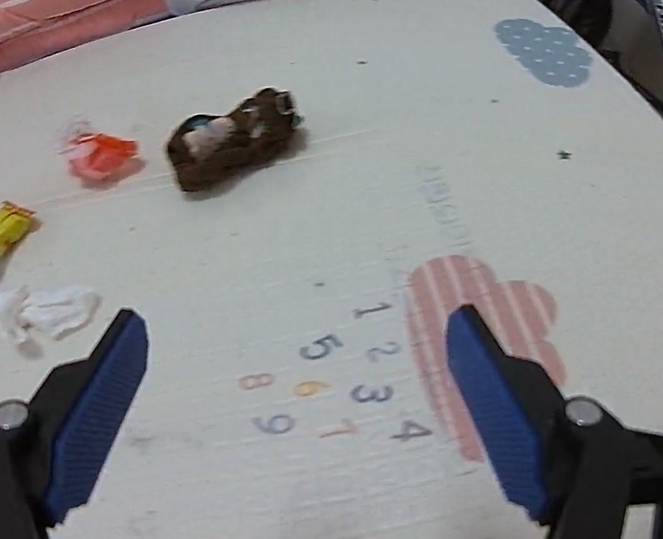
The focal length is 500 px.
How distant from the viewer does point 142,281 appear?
39.2 centimetres

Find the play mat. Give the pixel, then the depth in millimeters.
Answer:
(261, 471), 294 millimeters

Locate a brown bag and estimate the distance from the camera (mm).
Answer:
[235, 141], 435 mm

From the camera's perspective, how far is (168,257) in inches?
15.90

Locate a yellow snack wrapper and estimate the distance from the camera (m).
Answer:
[0, 233], 0.404 m

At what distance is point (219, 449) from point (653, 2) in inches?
40.98

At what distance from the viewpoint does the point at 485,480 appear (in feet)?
0.892

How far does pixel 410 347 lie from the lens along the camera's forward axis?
13.21 inches

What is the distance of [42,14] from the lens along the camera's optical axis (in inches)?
24.61

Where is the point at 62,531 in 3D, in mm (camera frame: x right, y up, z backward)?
(-176, -189, -268)

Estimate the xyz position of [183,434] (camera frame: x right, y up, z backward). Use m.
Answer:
(-0.097, -0.115, -0.313)

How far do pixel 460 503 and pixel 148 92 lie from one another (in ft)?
1.843

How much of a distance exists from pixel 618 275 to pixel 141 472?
0.370 m

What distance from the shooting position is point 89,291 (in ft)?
1.250

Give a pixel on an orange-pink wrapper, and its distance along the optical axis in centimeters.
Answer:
(102, 157), 44.3 centimeters

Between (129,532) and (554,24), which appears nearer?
(129,532)

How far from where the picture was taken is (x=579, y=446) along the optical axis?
0.075 m

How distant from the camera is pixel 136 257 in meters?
0.408

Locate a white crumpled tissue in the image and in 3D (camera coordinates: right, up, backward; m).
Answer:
[36, 310], at (-0.249, -0.043, -0.367)

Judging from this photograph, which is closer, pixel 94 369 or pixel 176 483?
pixel 94 369

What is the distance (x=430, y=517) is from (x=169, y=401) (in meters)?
0.191

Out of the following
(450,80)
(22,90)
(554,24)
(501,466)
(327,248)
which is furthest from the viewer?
(22,90)
